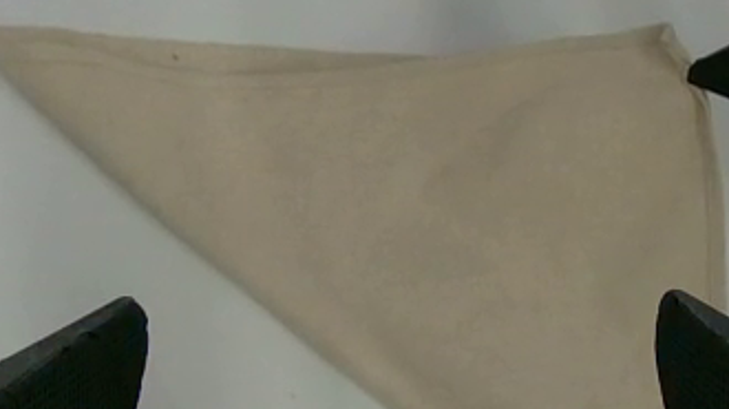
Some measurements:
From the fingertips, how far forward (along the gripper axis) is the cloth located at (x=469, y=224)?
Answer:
0.281 metres
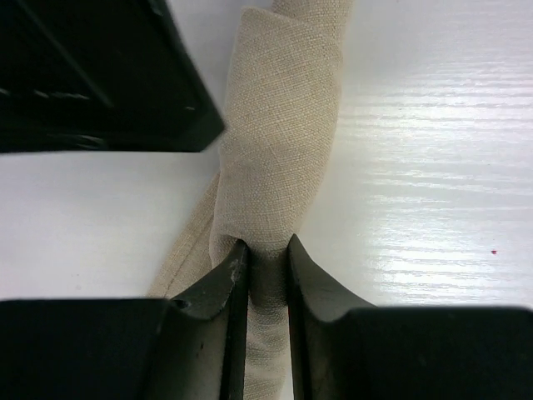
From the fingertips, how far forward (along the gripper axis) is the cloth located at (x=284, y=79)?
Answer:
0.035 metres
